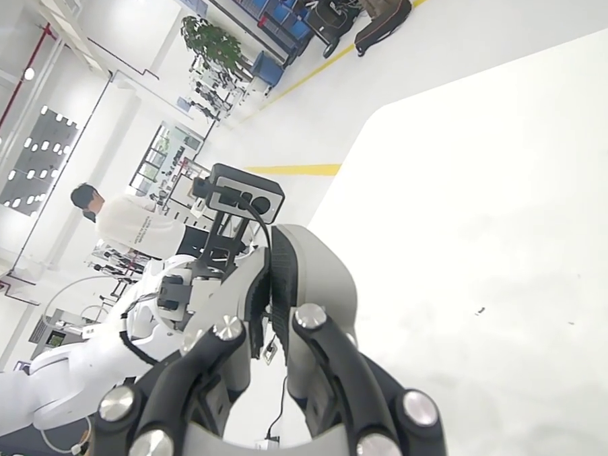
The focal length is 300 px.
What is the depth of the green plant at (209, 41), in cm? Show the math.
Physical span ≈ 116.8 cm
Edges: (182, 26), (245, 61)
Apparent span = √((245 - 182)² + (61 - 26)²) = 72 px
Depth = focal length · physical span / apparent span = 300 · 116.8 / 72 = 486.7 cm
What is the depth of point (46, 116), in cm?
599.2
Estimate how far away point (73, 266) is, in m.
6.428
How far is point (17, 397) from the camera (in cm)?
41.5
